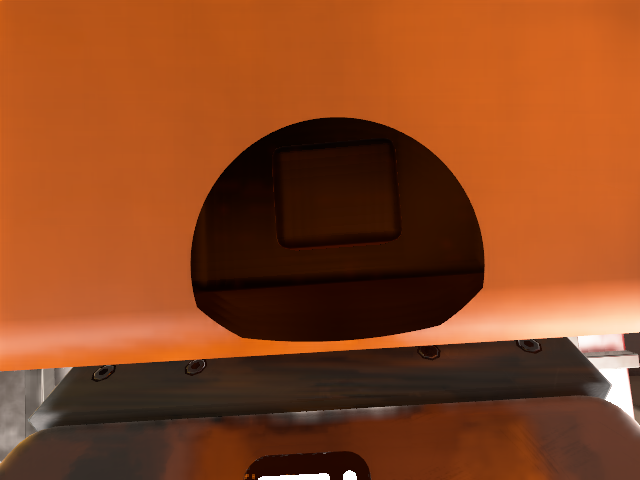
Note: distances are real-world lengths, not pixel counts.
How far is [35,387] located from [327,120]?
52.71 inches

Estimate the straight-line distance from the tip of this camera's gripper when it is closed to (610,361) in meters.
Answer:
1.166

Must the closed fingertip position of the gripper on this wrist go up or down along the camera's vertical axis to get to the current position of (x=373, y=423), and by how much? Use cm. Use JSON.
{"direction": "down", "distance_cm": 2.8}

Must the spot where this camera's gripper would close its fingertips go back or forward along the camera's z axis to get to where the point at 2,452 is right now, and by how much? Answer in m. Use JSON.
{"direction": "forward", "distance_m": 0.856}

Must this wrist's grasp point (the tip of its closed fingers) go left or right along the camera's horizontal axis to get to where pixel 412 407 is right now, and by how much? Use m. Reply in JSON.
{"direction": "right", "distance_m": 0.017}

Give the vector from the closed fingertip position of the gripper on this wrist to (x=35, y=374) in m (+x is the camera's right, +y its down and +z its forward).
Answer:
(-0.873, 0.409, 0.821)

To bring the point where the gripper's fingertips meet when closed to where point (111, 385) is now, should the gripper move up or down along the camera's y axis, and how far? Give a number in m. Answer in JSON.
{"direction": "down", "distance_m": 0.027}

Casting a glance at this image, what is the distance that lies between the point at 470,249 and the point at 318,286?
4.3 cm

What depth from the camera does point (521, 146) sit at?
0.018 meters

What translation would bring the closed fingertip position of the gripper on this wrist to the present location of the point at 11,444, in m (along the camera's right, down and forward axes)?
(-0.981, 0.647, 0.856)

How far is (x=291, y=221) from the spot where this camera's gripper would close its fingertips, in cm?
9.0

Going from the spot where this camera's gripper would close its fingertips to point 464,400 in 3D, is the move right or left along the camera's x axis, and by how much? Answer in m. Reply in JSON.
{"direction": "right", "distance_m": 0.027}

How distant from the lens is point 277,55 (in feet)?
0.063

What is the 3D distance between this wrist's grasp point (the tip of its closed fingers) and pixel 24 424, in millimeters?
1401

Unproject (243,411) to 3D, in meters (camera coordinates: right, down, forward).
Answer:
(-0.014, 0.032, 0.061)

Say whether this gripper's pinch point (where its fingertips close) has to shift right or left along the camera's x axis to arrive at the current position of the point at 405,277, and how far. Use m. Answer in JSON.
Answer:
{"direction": "right", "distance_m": 0.022}

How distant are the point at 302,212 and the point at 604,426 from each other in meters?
0.065

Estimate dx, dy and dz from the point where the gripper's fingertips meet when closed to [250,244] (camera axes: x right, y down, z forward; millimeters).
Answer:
(-19, -2, -75)

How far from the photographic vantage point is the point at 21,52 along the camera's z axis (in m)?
0.020

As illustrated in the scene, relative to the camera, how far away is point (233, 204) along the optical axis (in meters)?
0.090
